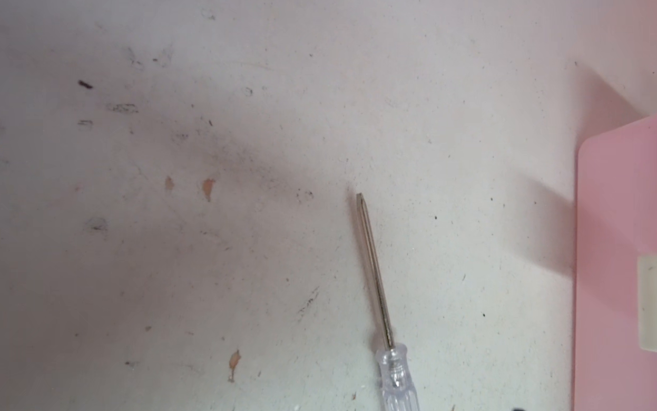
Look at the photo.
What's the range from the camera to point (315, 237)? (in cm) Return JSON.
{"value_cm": 16.3}

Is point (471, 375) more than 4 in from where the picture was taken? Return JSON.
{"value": true}

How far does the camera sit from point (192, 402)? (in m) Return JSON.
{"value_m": 0.136}

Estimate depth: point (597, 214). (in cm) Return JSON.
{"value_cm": 23.5}

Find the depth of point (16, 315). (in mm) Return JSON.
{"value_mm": 123}

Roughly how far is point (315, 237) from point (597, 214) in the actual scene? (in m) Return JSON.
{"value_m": 0.222}

